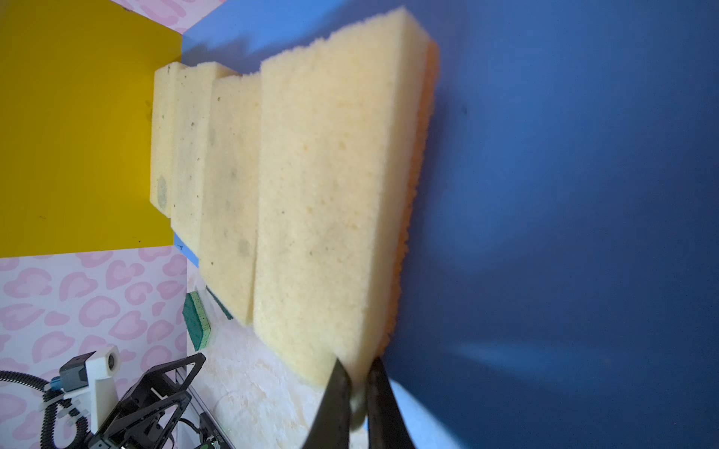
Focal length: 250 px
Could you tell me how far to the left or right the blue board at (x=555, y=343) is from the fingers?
Right 5.1 centimetres

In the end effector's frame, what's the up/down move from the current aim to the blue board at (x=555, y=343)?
Up 3.3 centimetres

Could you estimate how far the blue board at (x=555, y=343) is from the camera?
6.4 centimetres

